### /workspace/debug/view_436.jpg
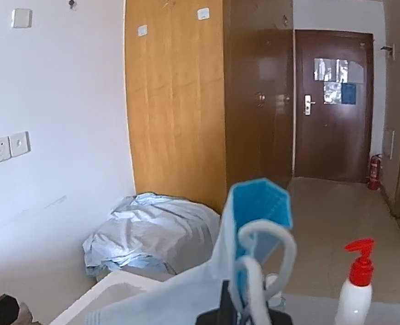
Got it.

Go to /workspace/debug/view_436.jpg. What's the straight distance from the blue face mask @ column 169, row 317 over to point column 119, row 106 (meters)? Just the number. 1.50
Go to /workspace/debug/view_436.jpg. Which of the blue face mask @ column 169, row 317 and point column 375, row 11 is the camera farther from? point column 375, row 11
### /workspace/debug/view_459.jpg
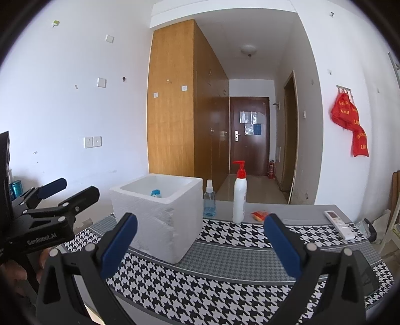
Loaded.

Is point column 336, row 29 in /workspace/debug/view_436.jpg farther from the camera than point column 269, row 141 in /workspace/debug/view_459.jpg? no
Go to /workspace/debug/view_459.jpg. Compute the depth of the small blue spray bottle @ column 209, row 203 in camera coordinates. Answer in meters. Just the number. 0.52
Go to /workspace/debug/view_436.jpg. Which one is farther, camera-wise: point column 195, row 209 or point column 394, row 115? point column 394, row 115
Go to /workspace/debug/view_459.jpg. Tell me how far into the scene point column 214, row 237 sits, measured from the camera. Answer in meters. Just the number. 0.40
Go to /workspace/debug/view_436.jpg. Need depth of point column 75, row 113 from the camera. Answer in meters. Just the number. 1.24
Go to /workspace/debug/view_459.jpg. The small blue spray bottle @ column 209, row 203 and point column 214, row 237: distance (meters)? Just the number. 0.14
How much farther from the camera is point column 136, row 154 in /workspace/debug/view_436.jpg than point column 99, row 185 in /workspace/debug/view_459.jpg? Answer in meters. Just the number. 0.52
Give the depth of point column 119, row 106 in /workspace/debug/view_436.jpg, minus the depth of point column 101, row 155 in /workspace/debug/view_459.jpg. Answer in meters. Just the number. 0.40
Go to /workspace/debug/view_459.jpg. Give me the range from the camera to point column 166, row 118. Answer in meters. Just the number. 1.58
